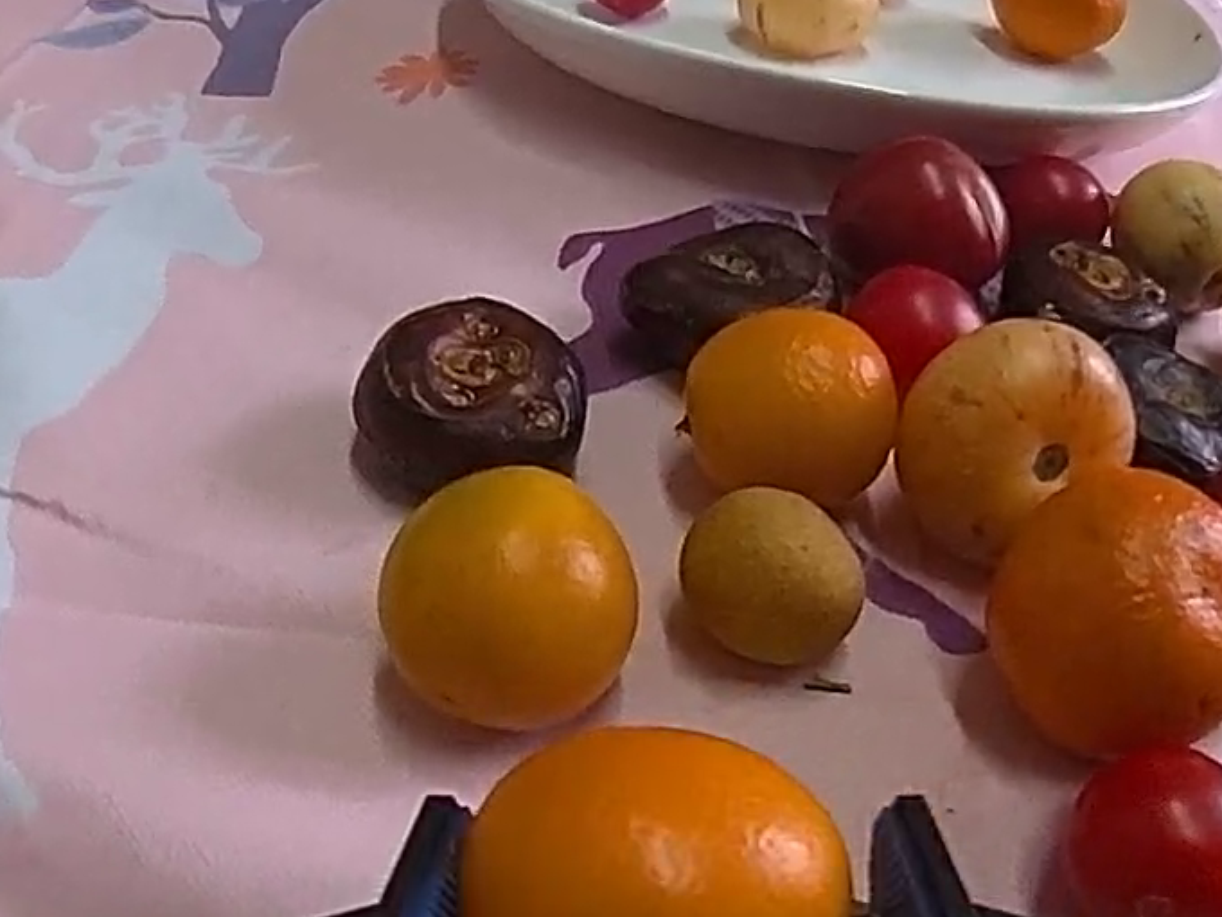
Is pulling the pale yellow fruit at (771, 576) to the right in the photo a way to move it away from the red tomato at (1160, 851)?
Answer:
no
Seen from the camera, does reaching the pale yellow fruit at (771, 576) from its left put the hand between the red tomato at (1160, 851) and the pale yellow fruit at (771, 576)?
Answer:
no
